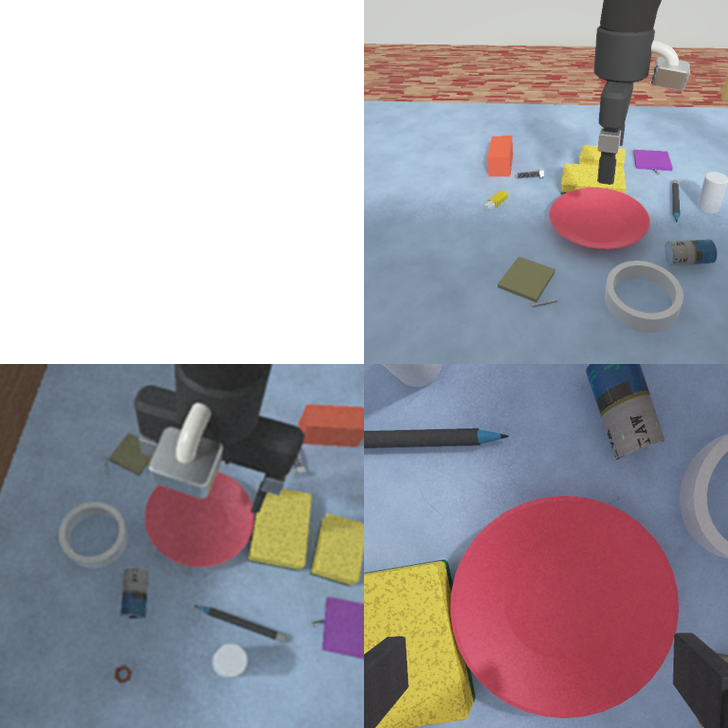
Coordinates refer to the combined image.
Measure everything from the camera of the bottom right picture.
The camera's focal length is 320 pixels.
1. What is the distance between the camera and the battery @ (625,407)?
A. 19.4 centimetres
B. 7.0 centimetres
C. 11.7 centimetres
A. 19.4 centimetres
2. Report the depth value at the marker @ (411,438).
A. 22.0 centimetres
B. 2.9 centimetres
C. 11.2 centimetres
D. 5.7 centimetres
A. 22.0 centimetres
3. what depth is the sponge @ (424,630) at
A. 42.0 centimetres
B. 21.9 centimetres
B. 21.9 centimetres
